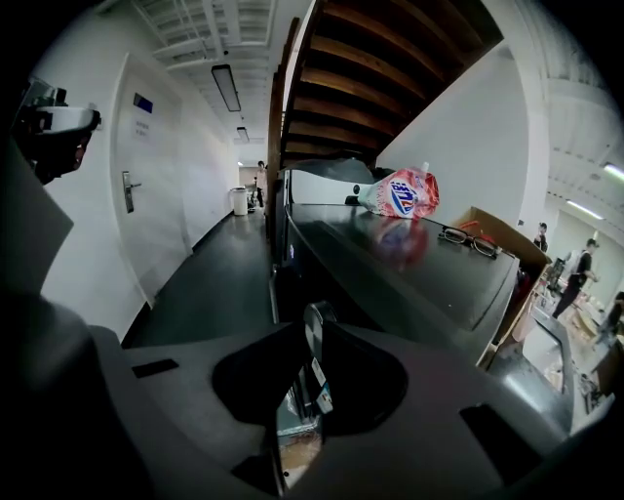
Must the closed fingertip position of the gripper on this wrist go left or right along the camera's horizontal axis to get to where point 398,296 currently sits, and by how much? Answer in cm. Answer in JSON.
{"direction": "right", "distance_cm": 7.8}

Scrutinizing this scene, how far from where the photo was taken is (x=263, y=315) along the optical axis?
3.494ft

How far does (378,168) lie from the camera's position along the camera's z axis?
3.647 ft

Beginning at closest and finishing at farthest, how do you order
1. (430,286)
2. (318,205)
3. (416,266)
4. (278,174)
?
1. (430,286)
2. (416,266)
3. (318,205)
4. (278,174)

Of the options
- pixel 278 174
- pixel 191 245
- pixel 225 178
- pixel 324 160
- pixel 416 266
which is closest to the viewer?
pixel 416 266

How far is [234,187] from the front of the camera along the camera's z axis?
434.7 cm

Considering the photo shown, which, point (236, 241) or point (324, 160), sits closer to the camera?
point (324, 160)

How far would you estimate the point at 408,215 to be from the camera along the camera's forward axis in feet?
1.455

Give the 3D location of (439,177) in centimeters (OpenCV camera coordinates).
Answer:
(117.2, -68.4, 103.0)

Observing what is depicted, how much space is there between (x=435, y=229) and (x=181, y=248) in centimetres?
237.6

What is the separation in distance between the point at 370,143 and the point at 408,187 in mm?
1635

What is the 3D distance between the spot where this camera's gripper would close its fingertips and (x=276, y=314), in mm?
242

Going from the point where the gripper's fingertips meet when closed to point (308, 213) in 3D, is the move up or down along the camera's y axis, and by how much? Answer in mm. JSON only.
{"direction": "up", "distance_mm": 153}

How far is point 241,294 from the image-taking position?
4.119ft

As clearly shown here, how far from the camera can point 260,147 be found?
13.625 ft

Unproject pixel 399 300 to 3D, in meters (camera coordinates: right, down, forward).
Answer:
(0.069, 0.039, 0.105)

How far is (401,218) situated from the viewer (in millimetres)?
453

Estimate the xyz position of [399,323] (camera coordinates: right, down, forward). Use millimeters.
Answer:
(58, 49, 84)

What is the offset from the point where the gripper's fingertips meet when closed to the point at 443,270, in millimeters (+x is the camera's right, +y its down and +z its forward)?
(173, -29, 44)

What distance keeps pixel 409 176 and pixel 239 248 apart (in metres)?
2.240

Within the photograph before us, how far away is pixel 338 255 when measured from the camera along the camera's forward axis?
0.168 metres

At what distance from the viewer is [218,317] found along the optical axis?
3.224ft

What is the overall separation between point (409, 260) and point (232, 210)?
505.1 centimetres

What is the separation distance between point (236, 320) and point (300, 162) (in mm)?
1194

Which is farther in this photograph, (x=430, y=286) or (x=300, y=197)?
(x=300, y=197)

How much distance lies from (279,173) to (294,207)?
723 millimetres

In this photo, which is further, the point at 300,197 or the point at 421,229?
the point at 300,197
